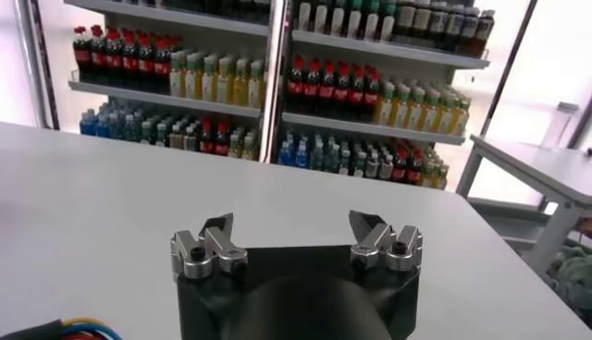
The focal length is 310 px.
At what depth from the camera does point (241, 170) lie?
0.632 meters

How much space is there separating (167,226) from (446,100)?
4.512 ft

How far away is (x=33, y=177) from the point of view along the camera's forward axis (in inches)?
19.51

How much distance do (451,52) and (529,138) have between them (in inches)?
45.44

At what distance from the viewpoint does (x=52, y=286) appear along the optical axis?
1.042ft

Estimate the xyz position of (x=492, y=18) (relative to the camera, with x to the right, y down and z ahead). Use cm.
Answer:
(82.9, -66.8, 130.5)

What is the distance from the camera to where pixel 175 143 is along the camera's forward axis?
1.507 metres

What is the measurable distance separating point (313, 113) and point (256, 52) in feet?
1.700

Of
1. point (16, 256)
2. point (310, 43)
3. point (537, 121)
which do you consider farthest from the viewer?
point (537, 121)

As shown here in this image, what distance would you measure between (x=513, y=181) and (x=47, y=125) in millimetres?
3373

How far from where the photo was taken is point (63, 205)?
0.443 meters

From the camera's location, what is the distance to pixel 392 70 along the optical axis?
167.7 cm

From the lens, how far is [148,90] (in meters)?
1.419

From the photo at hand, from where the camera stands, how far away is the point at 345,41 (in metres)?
1.331

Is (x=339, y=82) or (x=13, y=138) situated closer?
(x=13, y=138)

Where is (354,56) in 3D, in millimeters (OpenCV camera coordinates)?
(295, -624, 1635)

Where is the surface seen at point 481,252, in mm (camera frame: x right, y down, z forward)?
(295, 129, 494)

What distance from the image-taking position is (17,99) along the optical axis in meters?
2.071

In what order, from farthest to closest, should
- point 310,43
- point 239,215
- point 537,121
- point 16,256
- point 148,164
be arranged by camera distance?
point 537,121
point 310,43
point 148,164
point 239,215
point 16,256

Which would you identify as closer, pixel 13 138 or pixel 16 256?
pixel 16 256

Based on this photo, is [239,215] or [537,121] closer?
[239,215]

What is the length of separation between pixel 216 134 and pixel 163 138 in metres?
0.266

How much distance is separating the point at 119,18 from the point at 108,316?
179.2cm
